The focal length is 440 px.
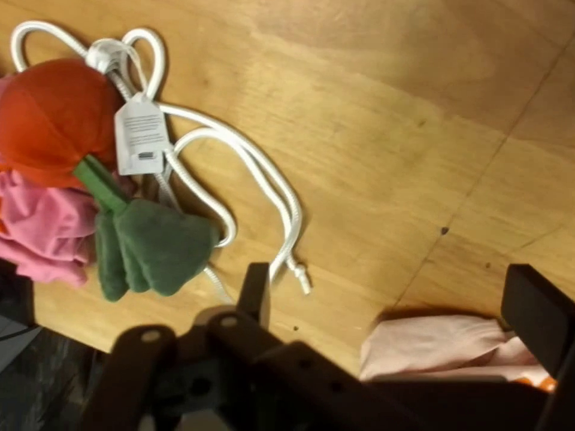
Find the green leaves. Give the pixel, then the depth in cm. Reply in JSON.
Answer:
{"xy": [166, 245], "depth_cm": 31.0}

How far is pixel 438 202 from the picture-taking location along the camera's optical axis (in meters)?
0.299

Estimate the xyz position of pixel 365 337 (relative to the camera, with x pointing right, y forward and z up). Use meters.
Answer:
(0.069, 0.382, -0.108)

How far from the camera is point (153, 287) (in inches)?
12.73

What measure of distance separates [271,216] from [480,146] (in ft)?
0.515

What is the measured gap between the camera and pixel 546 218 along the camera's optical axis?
286mm

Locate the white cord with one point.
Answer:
(296,211)

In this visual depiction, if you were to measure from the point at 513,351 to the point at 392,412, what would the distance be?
0.276m

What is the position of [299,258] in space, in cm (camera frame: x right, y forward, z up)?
(1.0, 35.5, -3.5)

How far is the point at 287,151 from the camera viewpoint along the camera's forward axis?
308 millimetres

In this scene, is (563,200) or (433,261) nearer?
(563,200)

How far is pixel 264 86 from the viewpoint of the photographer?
0.944 feet

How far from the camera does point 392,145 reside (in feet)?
0.939

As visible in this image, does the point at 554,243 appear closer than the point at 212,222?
Yes

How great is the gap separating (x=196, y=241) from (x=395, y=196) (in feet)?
0.486

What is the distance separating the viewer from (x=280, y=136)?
303 mm

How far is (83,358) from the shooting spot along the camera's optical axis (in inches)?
66.09

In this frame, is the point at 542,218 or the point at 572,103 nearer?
the point at 572,103

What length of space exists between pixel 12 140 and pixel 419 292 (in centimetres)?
29.6
